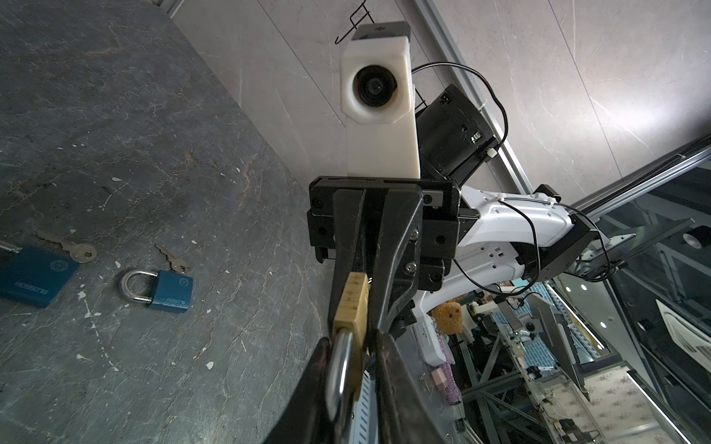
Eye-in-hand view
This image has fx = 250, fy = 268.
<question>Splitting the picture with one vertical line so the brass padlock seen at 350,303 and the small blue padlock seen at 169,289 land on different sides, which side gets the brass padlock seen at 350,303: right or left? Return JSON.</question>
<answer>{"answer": "right"}</answer>
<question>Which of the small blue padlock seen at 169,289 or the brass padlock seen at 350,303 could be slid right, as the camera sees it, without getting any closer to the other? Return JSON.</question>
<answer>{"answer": "the brass padlock"}</answer>
